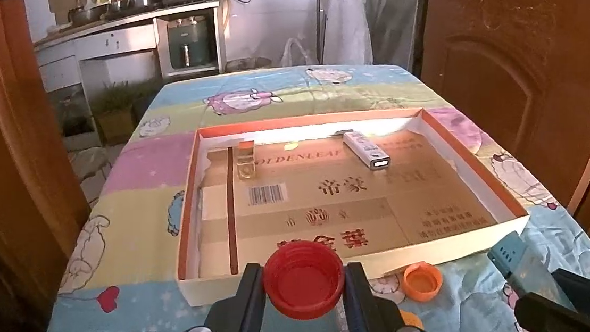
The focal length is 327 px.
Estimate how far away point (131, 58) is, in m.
1.654
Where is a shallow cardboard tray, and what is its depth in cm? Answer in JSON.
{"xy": [475, 242], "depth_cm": 24.3}
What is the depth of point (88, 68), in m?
1.494
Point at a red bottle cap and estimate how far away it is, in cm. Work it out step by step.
Pixel: (303, 286)
Edges: (300, 320), (307, 240)
Apparent size = sqrt((307 - 300)**2 + (320 - 240)**2) = 80 px
Actual size ~ 3.0 cm
Distance from the camera = focal length * actual size / apparent size = 327 * 3.0 / 80 = 12.3 cm
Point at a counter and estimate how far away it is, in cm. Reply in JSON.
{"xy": [122, 27], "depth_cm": 135.8}
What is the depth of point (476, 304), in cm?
21.5
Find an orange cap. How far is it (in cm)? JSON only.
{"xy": [421, 281], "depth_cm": 23.1}
